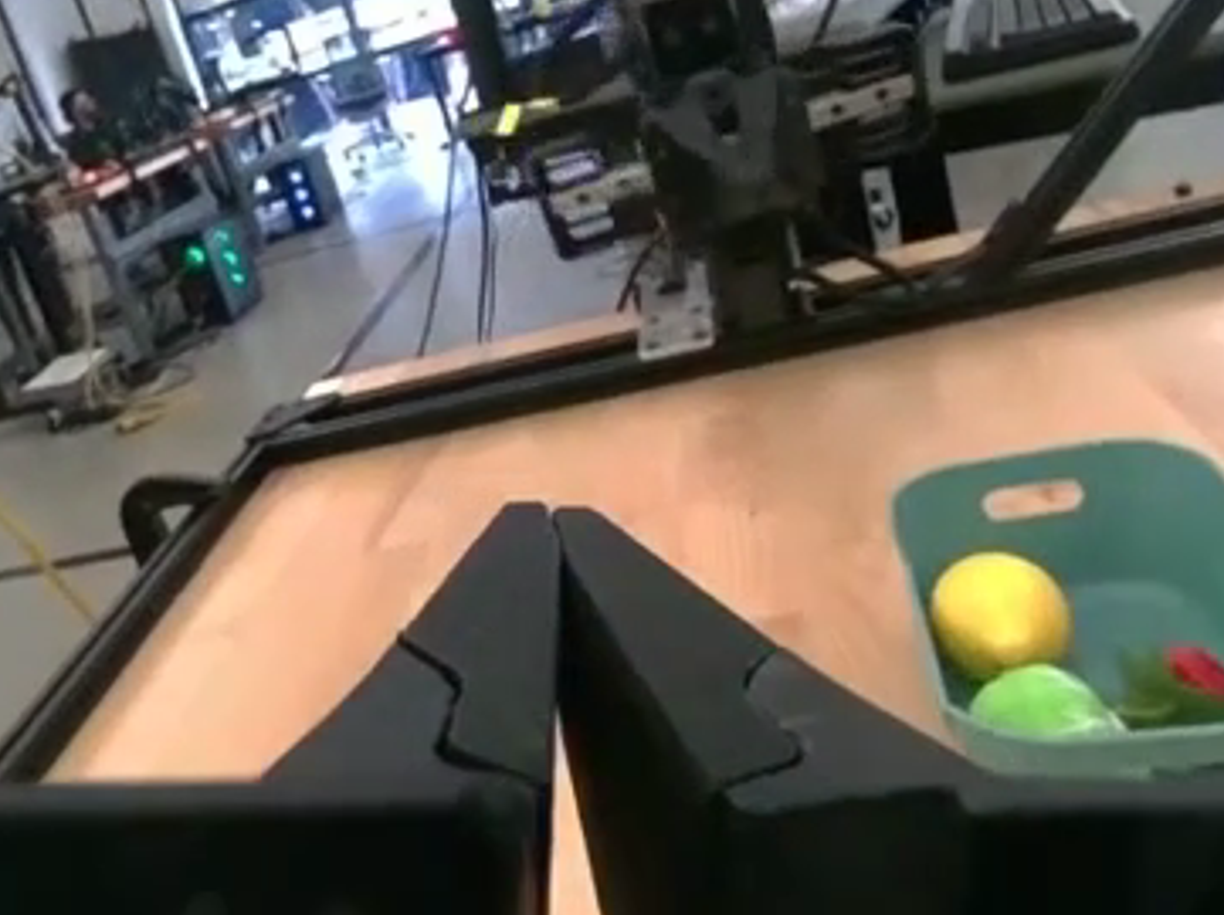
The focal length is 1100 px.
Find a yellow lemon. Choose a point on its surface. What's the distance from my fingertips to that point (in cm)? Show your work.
Where the fingertips would meet: at (560, 564), depth: about 11.0 cm
Yellow lemon: at (998, 604), depth: about 35.1 cm
Ahead = object depth - fingertip depth = 35.1 - 11.0 = 24.1 cm
Right of the fingertips: about 16.3 cm
Down from the fingertips: about 5.6 cm
Straight-line distance = sqrt(ahead^2 + right^2 + down^2) = sqrt(24.1^2 + 16.3^2 + 5.6^2) = 29.6 cm
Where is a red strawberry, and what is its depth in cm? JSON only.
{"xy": [1191, 665], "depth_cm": 32.2}
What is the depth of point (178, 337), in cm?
512.2
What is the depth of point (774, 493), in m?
0.550
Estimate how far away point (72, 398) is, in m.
4.550
